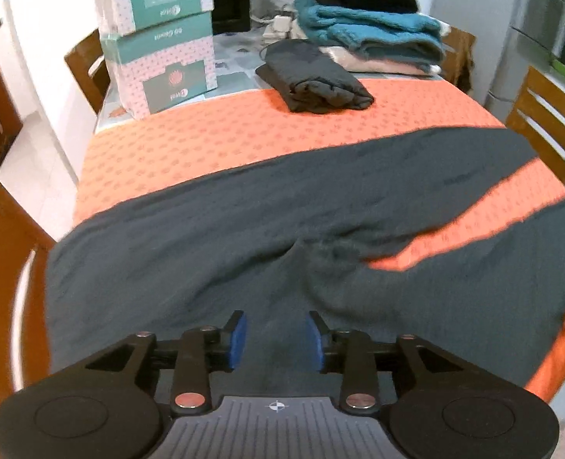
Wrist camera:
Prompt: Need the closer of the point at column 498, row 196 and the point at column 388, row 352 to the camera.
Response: the point at column 388, row 352

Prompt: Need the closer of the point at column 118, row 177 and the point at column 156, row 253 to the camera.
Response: the point at column 156, row 253

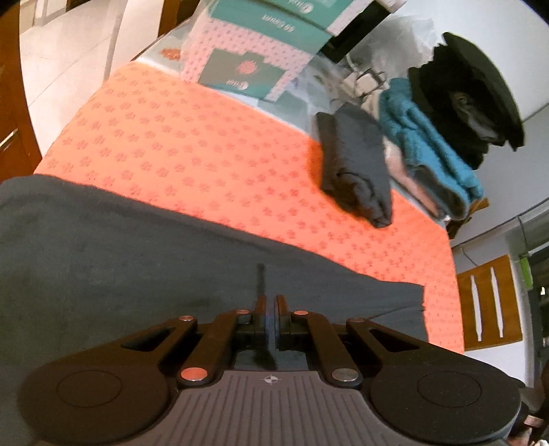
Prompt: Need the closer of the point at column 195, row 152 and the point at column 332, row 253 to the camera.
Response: the point at column 195, row 152

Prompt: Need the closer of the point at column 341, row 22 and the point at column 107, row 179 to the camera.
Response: the point at column 107, row 179

